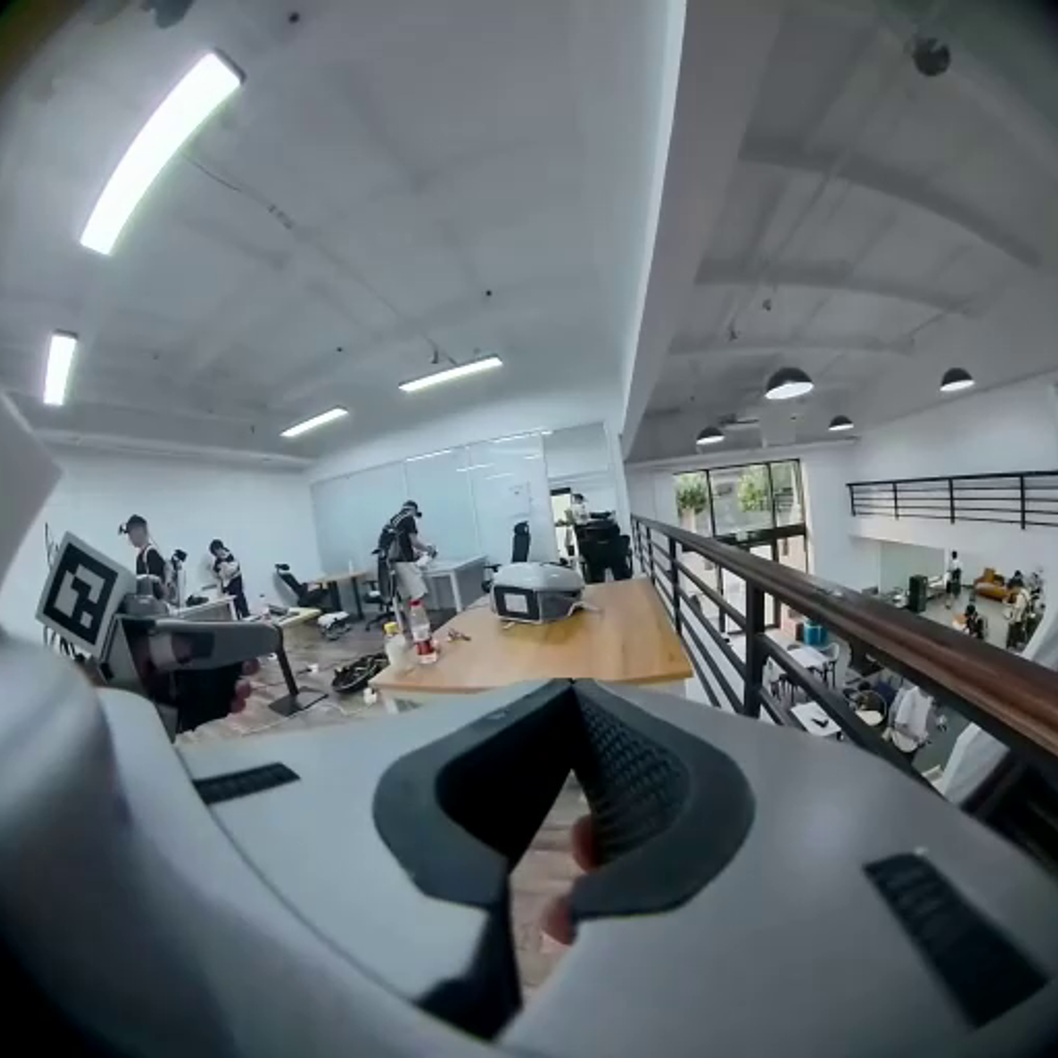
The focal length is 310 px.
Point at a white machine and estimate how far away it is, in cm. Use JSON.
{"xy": [532, 594], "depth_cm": 124.5}
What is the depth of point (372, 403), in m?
4.39
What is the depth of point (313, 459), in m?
4.67
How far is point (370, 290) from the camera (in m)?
2.42
